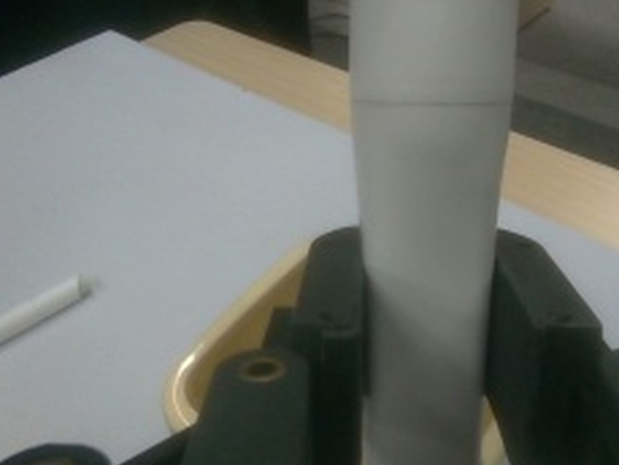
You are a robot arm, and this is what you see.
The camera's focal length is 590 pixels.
Operator: In this picture, how far from the camera is the spot at (601, 158)?
Robot: roughly 60.1 inches
Operator: Okay, the spot at (417, 109) versus the spot at (147, 141): which one's closer to the camera?
Robot: the spot at (417, 109)
Operator: Figure out whether the spot at (312, 160) or the spot at (498, 390) is nearer the camera.
Robot: the spot at (498, 390)
Operator: How much distance separates the camera from the spot at (252, 293)?
Robot: roughly 6.9 inches
